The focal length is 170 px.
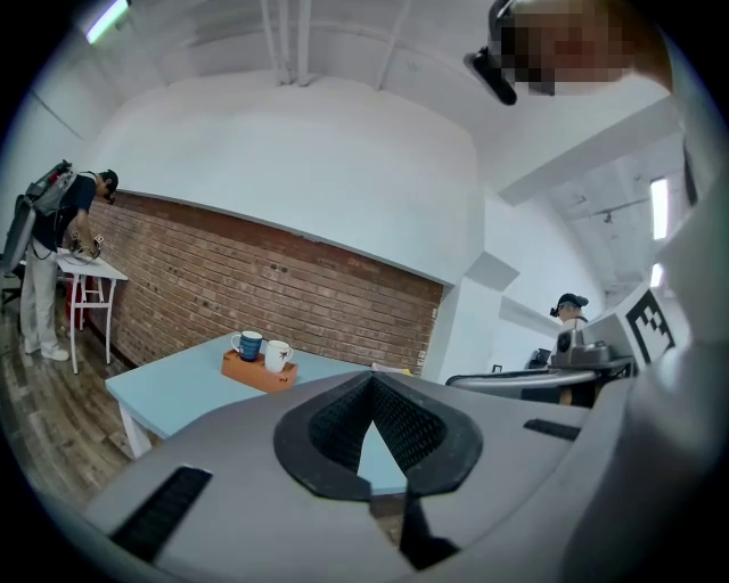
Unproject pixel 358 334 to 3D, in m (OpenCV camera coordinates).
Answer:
(-0.056, 0.274, 1.037)

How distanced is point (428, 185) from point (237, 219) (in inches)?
50.94

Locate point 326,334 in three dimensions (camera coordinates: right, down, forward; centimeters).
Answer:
(-24.5, 26.6, 99.7)

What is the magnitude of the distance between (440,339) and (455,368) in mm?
203

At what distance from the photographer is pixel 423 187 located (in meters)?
1.03

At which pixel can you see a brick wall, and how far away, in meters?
(263, 286), 0.932 meters

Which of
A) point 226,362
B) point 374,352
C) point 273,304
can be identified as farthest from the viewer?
point 374,352

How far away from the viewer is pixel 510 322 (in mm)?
1319

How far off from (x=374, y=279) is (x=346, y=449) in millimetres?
1015

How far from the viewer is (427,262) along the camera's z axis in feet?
3.31

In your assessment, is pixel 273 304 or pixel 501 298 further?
pixel 501 298

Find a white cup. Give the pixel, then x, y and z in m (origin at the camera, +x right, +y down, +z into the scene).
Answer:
[276, 356], at (-0.295, 0.218, 0.499)

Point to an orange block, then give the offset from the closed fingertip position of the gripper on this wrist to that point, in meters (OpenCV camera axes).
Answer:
(259,372), offset (-0.357, 0.215, 0.361)

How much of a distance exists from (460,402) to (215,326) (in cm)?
126.4

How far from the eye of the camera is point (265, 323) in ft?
3.03

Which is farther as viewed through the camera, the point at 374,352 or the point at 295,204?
the point at 374,352

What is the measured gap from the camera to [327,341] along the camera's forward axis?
3.265 ft

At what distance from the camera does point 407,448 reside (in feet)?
0.23

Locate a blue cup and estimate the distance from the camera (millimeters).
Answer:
(248, 345), 487 millimeters

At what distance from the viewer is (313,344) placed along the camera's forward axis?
97.7 cm

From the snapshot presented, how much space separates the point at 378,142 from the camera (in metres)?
0.99
